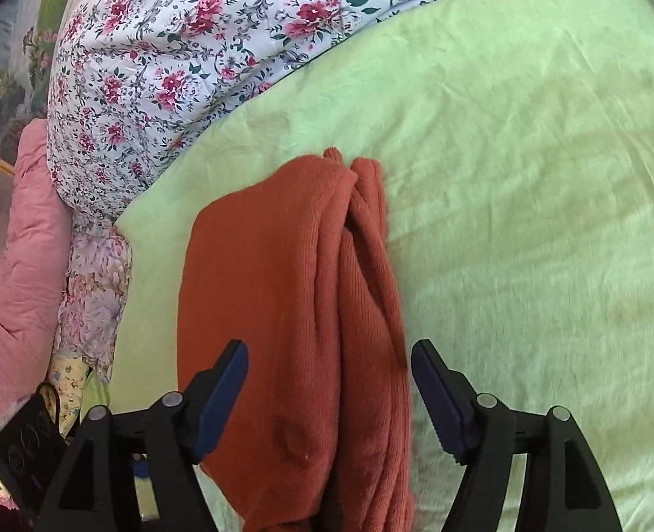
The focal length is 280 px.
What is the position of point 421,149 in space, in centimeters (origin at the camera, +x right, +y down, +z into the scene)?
(6.4, -7.9, 17.3)

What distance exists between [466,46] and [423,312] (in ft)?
0.648

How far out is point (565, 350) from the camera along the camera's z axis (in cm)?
8.6

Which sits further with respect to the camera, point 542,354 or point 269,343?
point 269,343

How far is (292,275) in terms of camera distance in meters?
0.140

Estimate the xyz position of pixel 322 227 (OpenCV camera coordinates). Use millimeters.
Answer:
(-2, -20, 145)

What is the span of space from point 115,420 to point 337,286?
0.112 meters

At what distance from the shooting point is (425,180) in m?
0.166

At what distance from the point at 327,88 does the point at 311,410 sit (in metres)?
0.237

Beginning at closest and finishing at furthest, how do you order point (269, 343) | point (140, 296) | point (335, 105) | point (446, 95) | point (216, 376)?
point (216, 376), point (269, 343), point (446, 95), point (335, 105), point (140, 296)

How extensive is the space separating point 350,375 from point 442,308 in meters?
0.058

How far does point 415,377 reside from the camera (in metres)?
0.102

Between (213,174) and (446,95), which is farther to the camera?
(213,174)

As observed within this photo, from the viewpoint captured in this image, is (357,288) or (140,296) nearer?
(357,288)

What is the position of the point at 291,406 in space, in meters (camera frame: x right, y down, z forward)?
(-0.016, 0.064, 0.118)

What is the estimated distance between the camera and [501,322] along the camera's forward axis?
113 mm

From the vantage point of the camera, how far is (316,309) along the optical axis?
0.131 meters

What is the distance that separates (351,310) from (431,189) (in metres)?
0.092

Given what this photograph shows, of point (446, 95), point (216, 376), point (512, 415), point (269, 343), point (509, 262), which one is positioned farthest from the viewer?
point (446, 95)

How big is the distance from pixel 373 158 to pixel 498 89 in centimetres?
11.1

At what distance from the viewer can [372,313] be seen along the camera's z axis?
0.417 feet

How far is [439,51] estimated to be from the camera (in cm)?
15.7

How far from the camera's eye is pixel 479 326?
0.392 feet
